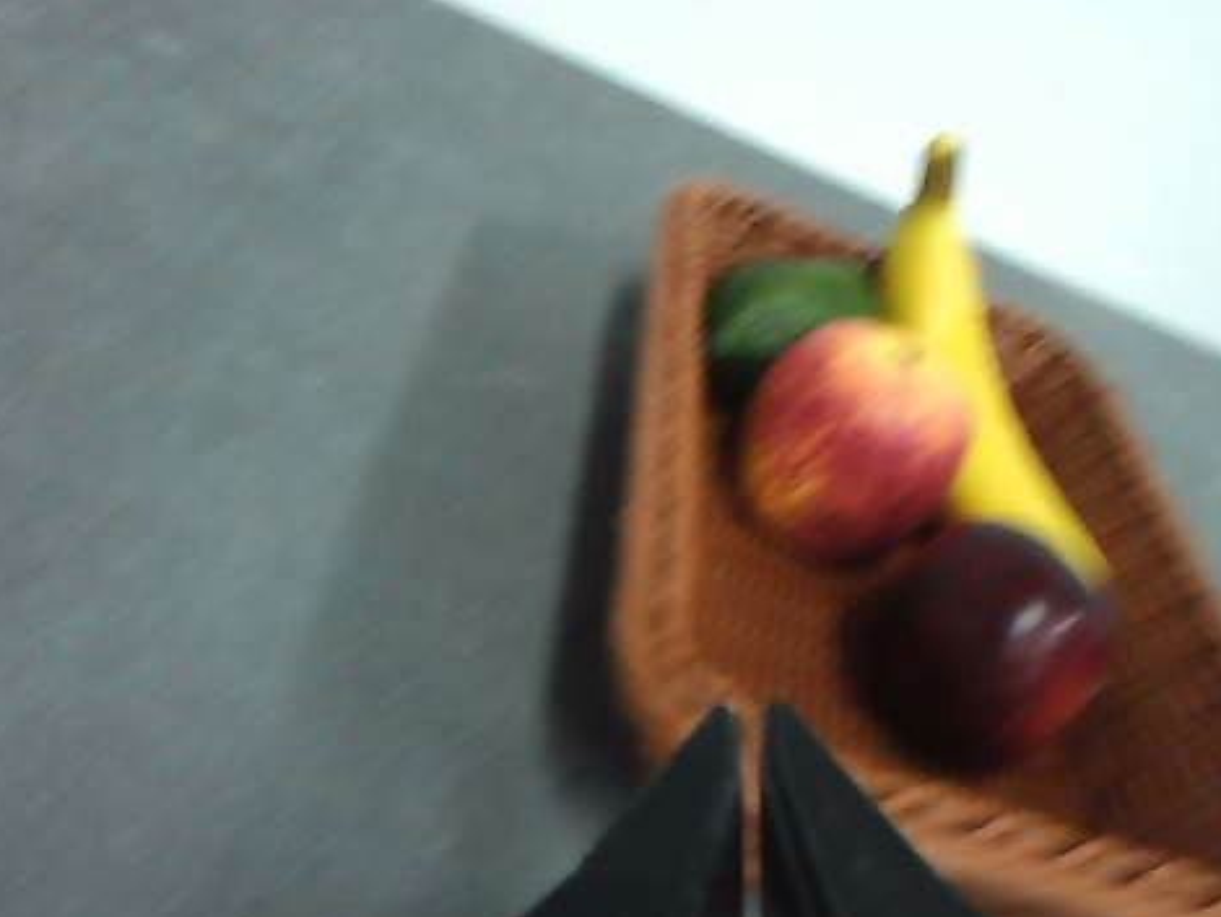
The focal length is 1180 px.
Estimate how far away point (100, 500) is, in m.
0.278
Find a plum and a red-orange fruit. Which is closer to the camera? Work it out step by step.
Plum: pixel (993, 645), depth: about 29.8 cm
Red-orange fruit: pixel (850, 437), depth: about 34.0 cm
Depths: 29.8 < 34.0
Closer to the camera: plum
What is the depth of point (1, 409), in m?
0.286
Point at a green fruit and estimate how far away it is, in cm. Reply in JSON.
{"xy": [783, 310], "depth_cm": 40.0}
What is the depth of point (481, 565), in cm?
31.9
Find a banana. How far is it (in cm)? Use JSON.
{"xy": [972, 351], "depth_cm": 42.4}
